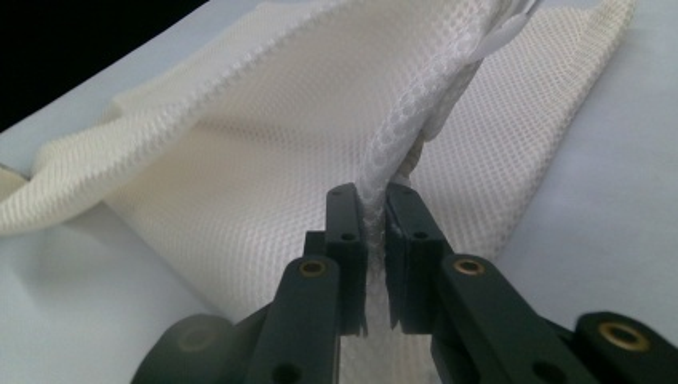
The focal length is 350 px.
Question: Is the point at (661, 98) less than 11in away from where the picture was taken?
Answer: Yes.

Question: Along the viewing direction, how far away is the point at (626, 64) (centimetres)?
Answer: 20.2cm.

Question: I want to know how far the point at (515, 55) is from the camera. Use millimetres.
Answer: 211mm.

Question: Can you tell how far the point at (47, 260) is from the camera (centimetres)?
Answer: 23.7cm.

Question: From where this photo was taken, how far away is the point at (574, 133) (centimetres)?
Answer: 18.2cm.

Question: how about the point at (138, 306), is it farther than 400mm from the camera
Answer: No.

